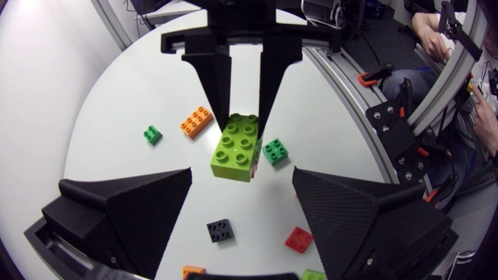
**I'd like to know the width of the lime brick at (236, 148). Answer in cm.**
I'd put it at 3.2 cm.

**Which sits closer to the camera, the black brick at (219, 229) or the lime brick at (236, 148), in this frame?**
the lime brick

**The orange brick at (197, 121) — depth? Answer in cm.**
The depth is 33.2 cm.

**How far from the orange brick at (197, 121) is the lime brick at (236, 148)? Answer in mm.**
I'd say 207 mm.

